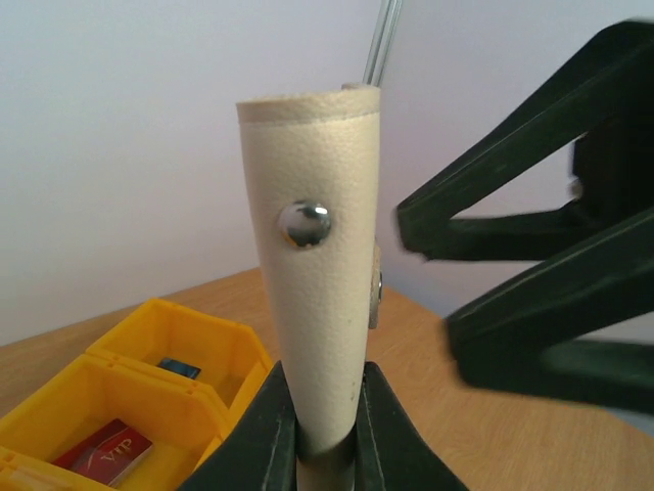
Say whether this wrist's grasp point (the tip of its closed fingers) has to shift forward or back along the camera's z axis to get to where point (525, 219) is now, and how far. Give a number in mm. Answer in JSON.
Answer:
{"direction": "forward", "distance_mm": 29}

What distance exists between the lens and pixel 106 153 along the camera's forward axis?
0.495 meters

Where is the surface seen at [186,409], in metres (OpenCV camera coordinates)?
(-0.137, 0.166, 0.395)

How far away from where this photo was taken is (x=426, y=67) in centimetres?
75.6

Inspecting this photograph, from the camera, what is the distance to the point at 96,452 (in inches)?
15.01

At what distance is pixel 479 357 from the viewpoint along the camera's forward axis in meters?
0.073

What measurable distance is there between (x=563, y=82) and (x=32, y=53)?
485mm

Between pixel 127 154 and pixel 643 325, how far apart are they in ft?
2.612

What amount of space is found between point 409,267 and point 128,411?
1.966ft

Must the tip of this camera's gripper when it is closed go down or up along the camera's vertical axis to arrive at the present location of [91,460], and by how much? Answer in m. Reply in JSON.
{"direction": "down", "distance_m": 0.172}

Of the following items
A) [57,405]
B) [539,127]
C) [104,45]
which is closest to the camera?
[539,127]

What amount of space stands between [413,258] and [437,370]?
0.274 meters

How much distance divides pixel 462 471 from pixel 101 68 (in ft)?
2.060

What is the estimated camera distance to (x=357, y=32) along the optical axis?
2.450 ft

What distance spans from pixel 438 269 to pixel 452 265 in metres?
0.031

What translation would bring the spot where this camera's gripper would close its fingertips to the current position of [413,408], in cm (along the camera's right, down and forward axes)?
(12.2, 19.3, 45.0)

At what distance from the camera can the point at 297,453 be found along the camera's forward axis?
69 millimetres

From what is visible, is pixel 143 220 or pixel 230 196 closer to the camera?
pixel 143 220

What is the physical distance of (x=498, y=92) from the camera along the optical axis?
2.255ft

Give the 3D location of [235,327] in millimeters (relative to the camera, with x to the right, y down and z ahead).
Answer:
(-110, 106, 499)

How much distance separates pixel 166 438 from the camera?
416 mm

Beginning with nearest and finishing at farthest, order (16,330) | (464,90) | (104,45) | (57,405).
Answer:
(57,405) < (104,45) < (16,330) < (464,90)

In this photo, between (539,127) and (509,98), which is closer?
(539,127)

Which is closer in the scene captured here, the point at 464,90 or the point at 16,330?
the point at 16,330

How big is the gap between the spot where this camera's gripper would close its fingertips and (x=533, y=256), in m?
0.076

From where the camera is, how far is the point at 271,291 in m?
0.061

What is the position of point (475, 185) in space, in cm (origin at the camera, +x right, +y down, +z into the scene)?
(4.0, -1.5, 10.6)
